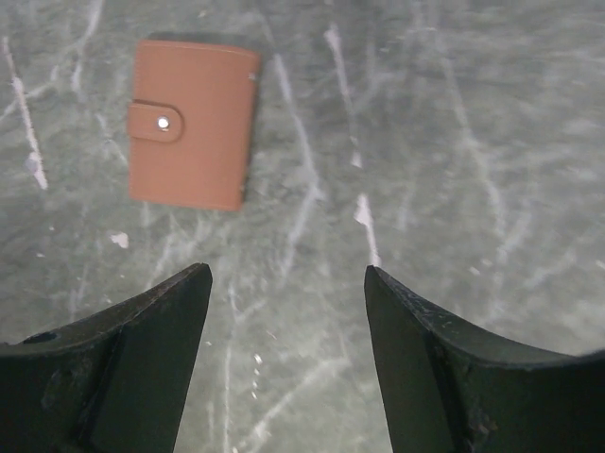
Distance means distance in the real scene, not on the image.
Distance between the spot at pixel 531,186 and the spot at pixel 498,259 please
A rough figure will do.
2in.

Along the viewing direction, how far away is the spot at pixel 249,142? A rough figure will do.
10in.

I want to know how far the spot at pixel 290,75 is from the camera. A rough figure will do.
10in.

